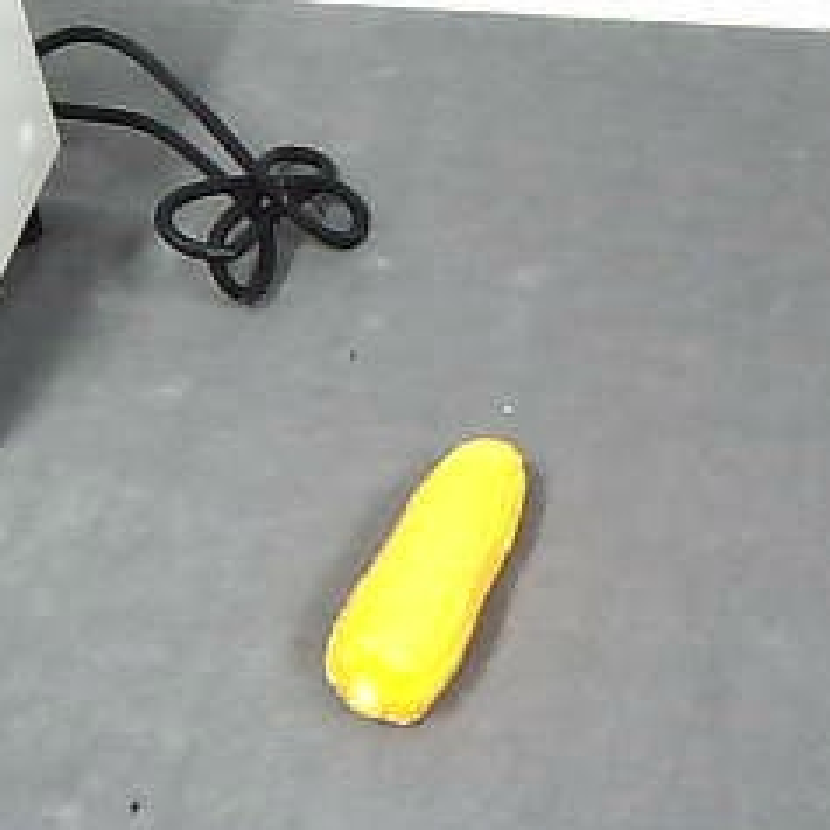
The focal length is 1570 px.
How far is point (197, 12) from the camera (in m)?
0.86
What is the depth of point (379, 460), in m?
0.64
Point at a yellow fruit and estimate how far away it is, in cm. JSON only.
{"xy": [429, 579], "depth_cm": 55.2}
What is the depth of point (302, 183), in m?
0.73
